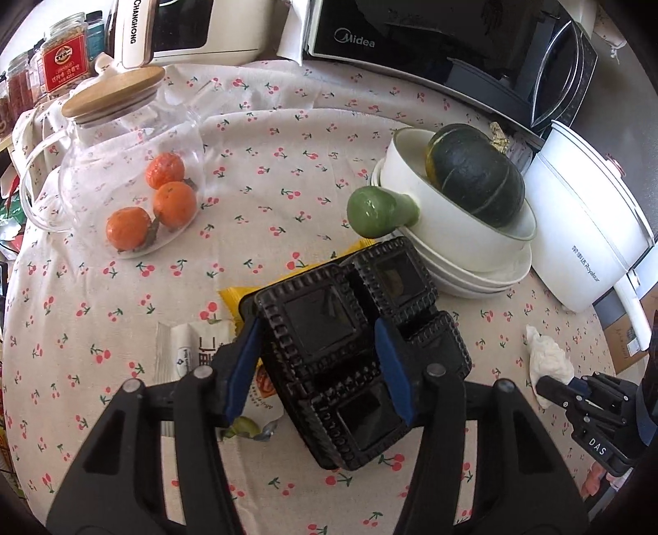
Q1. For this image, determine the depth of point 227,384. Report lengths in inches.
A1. 2.7

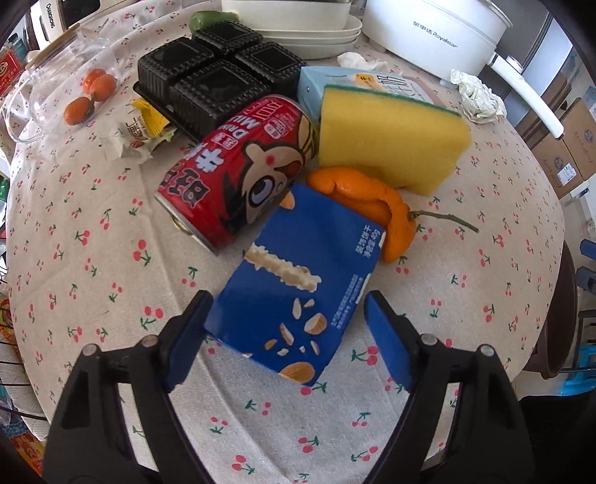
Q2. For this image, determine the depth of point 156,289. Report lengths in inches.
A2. 4.6

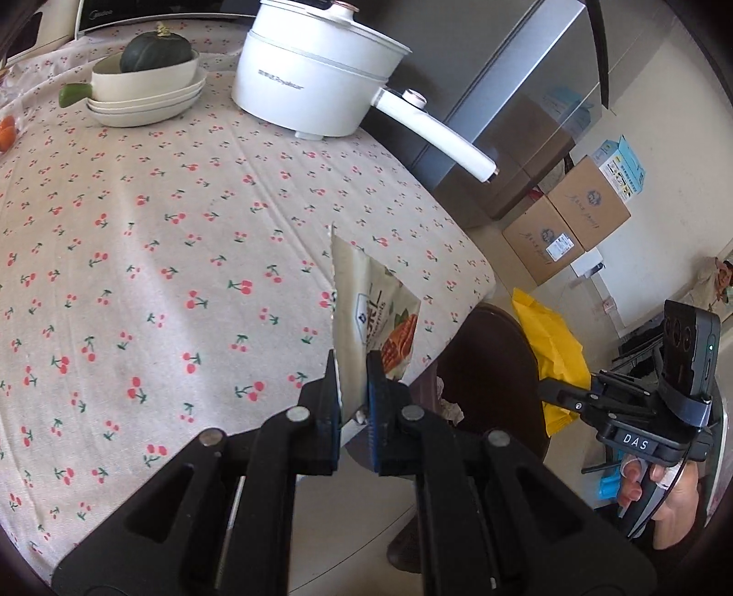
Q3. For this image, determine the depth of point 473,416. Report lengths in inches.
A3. 18.0

